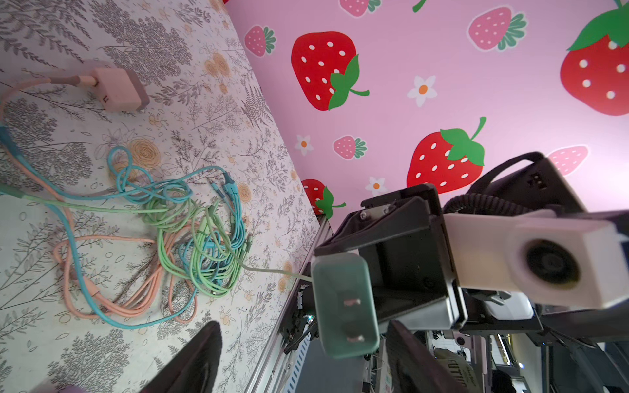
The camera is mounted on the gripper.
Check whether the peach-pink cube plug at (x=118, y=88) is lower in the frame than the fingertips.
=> No.
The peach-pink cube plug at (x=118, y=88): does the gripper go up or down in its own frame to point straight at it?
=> Up.
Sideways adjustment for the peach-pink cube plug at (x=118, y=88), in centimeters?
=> 22.5cm to the left.
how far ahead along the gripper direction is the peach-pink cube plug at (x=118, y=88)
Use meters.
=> About 0.230m.
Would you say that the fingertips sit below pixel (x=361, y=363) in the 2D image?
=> No.
